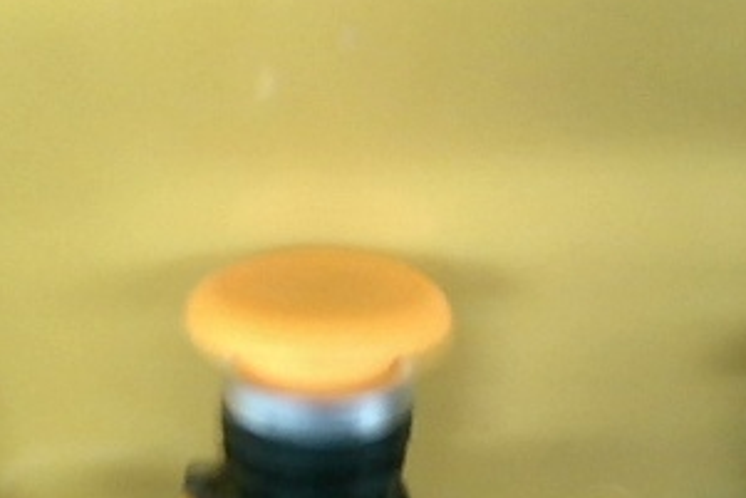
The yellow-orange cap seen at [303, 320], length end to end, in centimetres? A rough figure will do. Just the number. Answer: 4
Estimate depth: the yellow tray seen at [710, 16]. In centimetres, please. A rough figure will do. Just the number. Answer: 15
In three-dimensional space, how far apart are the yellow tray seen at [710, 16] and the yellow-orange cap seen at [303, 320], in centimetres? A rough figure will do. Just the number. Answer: 8
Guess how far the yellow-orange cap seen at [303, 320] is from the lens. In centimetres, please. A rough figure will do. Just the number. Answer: 15
